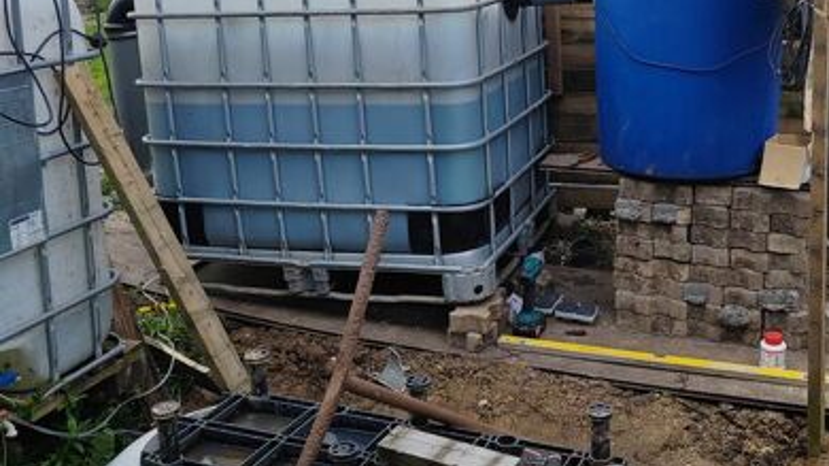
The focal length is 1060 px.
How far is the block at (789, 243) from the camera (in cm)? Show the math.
Opposite edges: (767, 243), (806, 247)
Actual size ≈ 11.8 cm
Size in the image = √((806 − 767)² + (247 − 243)²) = 39 px
Distance = focal length × actual size ÷ size in the image = 1060 × 11.8 ÷ 39 = 320.7 cm
